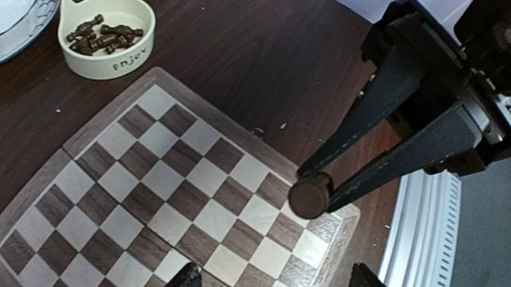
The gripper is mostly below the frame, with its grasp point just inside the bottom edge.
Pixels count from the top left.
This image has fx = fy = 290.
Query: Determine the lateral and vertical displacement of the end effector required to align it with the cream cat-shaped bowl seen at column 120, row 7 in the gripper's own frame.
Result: left 21.8 centimeters and up 9.8 centimeters
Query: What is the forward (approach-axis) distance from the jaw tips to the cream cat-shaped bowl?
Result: about 32.0 centimeters
